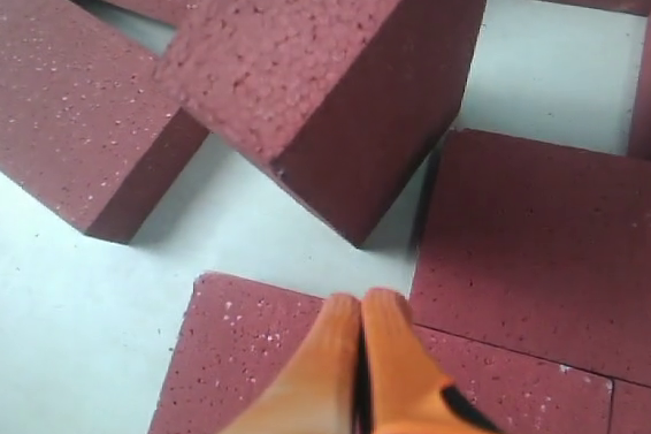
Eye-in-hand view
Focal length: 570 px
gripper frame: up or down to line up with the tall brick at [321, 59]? Move up.
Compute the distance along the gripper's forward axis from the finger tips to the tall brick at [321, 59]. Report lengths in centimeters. Around 4cm to go.
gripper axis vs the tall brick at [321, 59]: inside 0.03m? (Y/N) N
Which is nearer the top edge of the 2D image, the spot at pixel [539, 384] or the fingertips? The fingertips are closer to the top edge than the spot at pixel [539, 384].
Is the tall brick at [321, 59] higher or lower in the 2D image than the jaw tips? The tall brick at [321, 59] is higher in the 2D image.
